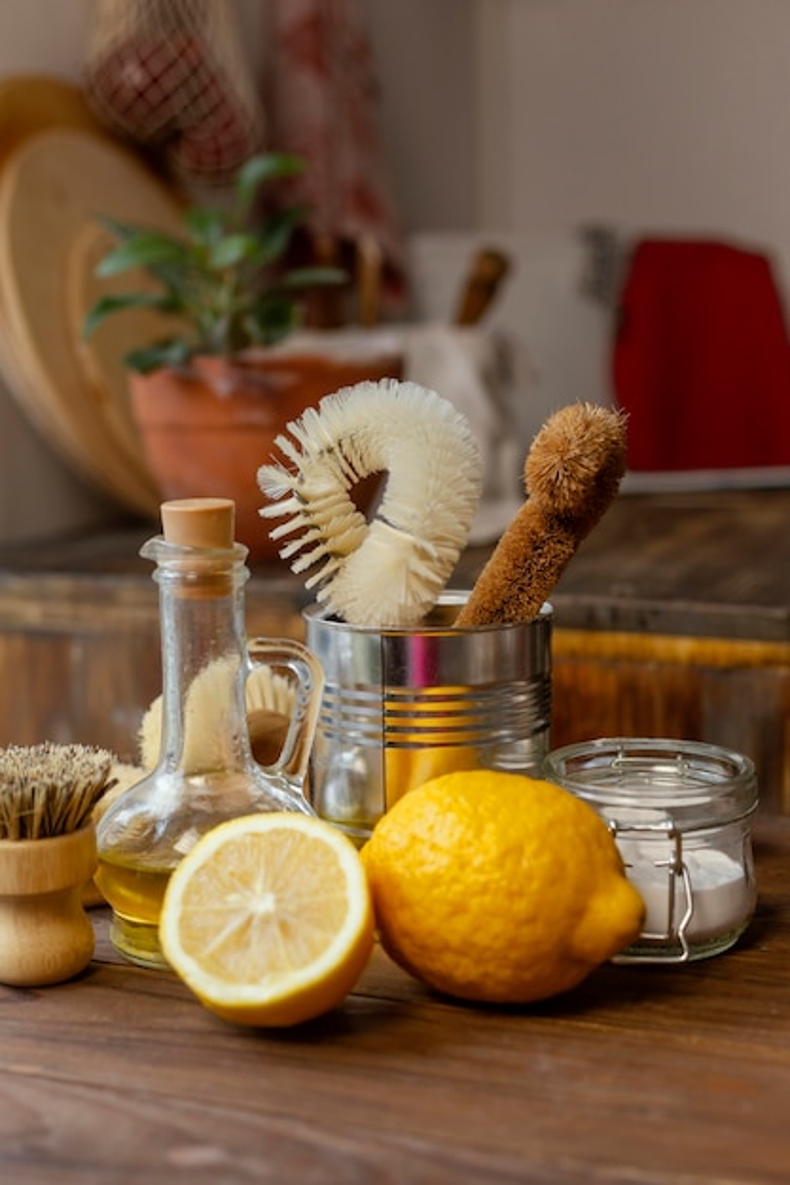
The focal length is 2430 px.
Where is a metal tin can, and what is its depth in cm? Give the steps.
Pixel: (423, 707)
Edge pixels: (311, 754), (550, 657)
Apparent size = √((550 − 311)² + (754 − 657)²) = 258 px
Real size ≈ 9.8 cm
Distance = focal length × real size / apparent size = 2430 × 9.8 / 258 = 92.3 cm
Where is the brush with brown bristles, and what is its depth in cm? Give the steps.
Pixel: (552, 513)
Edge pixels: (491, 623), (607, 407)
Apparent size = √((607 − 491)² + (623 − 407)²) = 245 px
Real size ≈ 9.0 cm
Distance = focal length × real size / apparent size = 2430 × 9.0 / 245 = 89.3 cm
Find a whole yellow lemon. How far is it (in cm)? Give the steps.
Pixel: (499, 886)
Edge pixels: (362, 852), (641, 924)
Apparent size = √((641 − 362)² + (924 − 852)²) = 288 px
Real size ≈ 10.0 cm
Distance = focal length × real size / apparent size = 2430 × 10.0 / 288 = 84.4 cm
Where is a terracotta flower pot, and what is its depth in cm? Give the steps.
Pixel: (239, 423)
Edge pixels: (150, 468), (391, 349)
Apparent size = √((391 − 150)² + (468 − 349)²) = 269 px
Real size ≈ 17.8 cm
Distance = focal length × real size / apparent size = 2430 × 17.8 / 269 = 160.8 cm
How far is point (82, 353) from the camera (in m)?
1.772
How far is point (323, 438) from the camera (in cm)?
91.0
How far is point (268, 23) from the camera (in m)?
2.167
